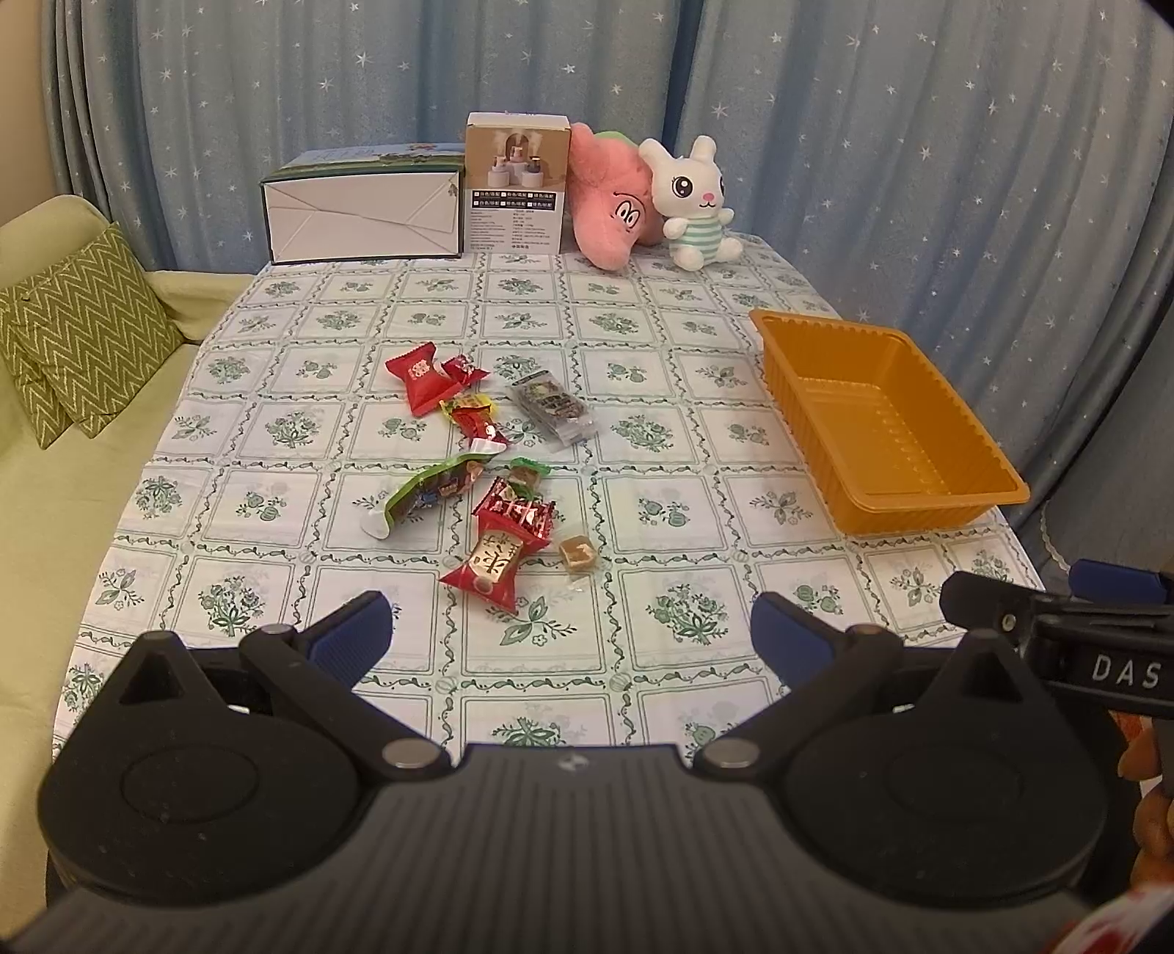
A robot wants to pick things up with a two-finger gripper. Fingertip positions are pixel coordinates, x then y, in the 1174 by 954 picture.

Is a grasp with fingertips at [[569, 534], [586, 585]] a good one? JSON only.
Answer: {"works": true}

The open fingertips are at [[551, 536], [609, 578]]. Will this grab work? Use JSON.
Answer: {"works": true}

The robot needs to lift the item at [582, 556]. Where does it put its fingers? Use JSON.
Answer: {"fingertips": [[562, 525], [599, 594]]}

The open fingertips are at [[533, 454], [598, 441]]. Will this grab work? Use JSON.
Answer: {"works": false, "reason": "slips"}

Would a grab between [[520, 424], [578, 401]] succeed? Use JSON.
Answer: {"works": true}

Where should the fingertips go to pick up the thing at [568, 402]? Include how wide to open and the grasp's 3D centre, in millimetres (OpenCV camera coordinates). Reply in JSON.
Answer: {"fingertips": [[513, 430], [584, 396]], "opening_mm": 79, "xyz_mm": [-18, -44, 463]}

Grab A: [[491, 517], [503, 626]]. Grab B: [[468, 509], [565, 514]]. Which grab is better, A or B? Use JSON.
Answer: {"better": "B", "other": "finger_hits_object"}

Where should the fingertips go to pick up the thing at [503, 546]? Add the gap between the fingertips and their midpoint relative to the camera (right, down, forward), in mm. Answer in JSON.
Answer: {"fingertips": [[463, 517], [555, 560]], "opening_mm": 71, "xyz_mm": [-43, 49, 363]}

